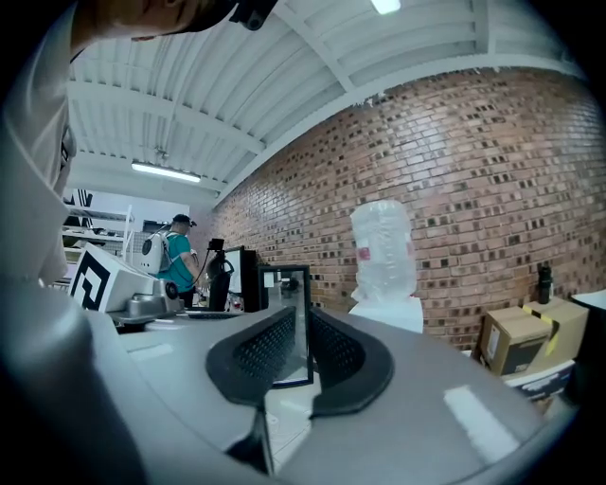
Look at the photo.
Q1. The dispenser at 392,310 or the point at 339,278: which one is farther away from the camera?
A1. point at 339,278

Q2. How much farther into the scene does the point at 314,111 lie than the point at 359,141? Answer in metres.
A2. 0.36

Q3. From the camera, how far is the point at 190,201? Answer in metres.
A3. 2.69

Q4. Looking at this photo, would you say the point at 202,208 is nearer to the camera than the point at 295,134? Reply YES or NO.
A4. NO

Q5. i need the depth for the point at 288,122
Answer in metres.
A5. 1.55

